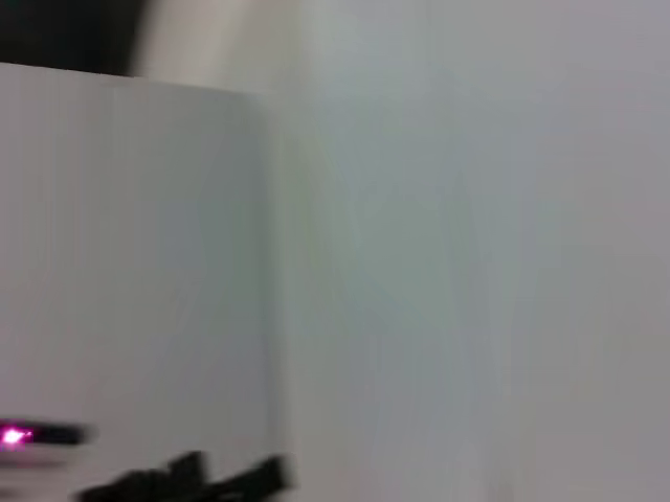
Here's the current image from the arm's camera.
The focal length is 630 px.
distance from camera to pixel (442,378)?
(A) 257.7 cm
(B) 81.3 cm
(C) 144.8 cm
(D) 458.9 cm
B
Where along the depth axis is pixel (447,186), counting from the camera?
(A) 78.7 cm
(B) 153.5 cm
A
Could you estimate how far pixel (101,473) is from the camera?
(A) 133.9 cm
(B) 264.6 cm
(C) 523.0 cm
A
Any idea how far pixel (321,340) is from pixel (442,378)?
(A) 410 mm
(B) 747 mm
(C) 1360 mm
A
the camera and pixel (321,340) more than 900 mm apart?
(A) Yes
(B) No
A
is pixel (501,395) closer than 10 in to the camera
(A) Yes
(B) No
B
